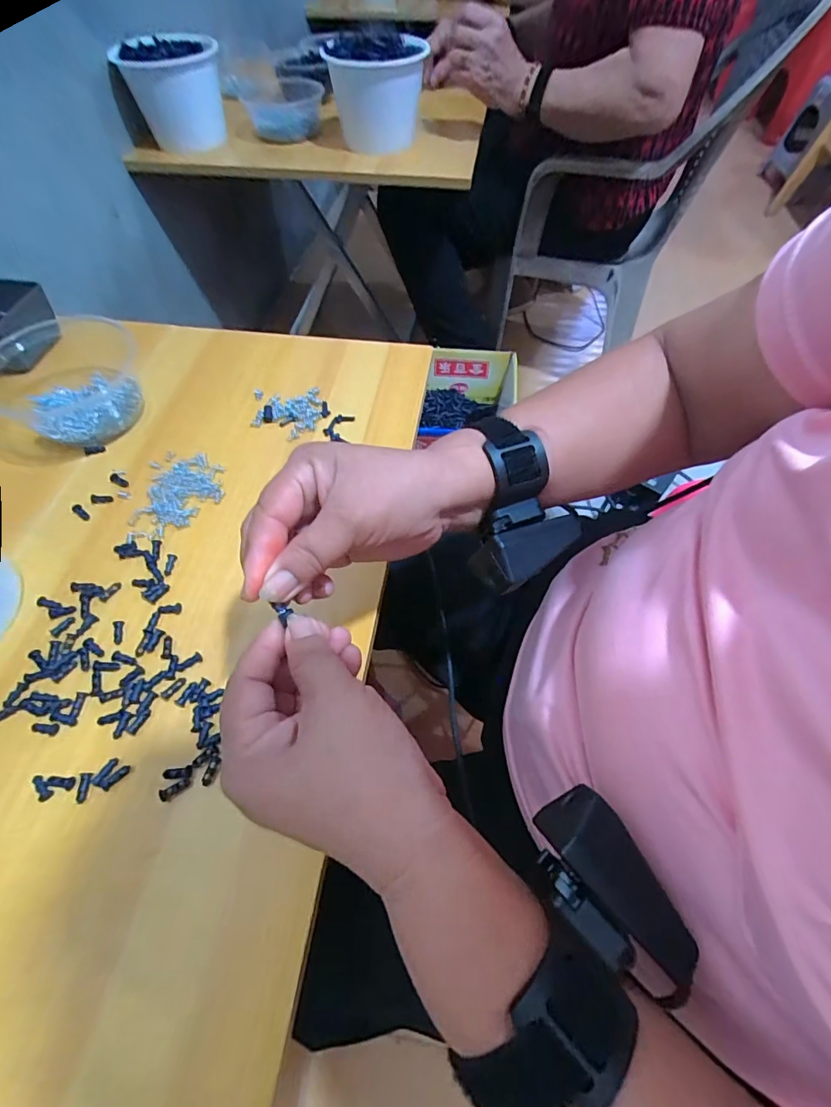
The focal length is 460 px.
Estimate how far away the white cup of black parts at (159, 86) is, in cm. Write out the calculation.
Edge pixels: (168, 33), (168, 152)
True size ≈ 19.9 cm
Apparent size = 152 - 33 = 119 px
Distance = focal length · true size / apparent size = 460 · 19.9 / 119 = 76.9 cm
